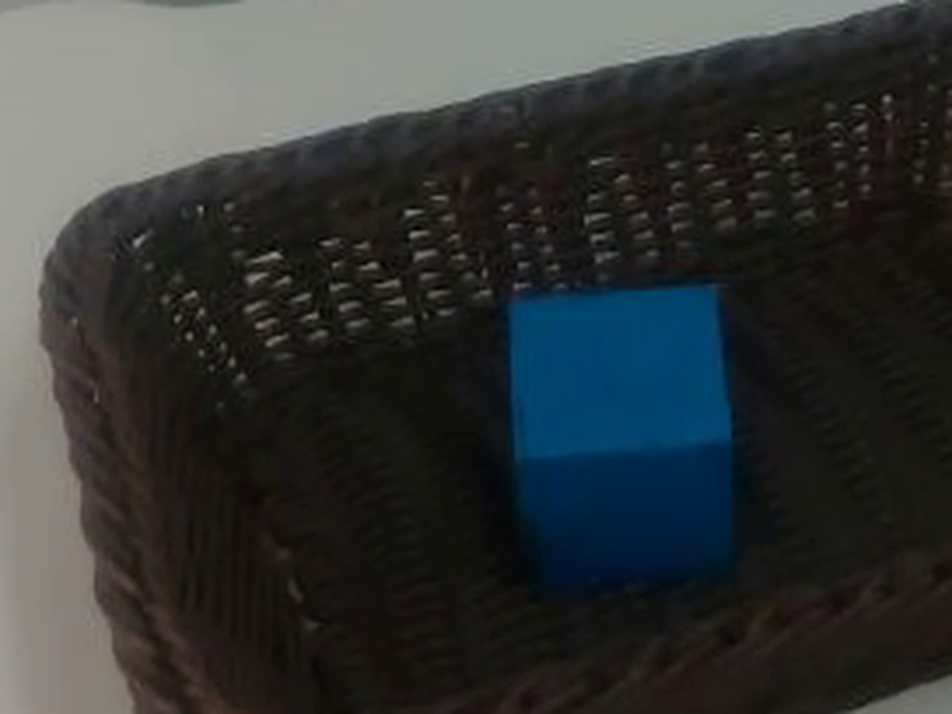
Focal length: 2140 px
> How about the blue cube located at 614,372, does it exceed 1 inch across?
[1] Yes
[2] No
[1] Yes
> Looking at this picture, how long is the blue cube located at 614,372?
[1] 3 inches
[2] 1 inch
[1] 3 inches
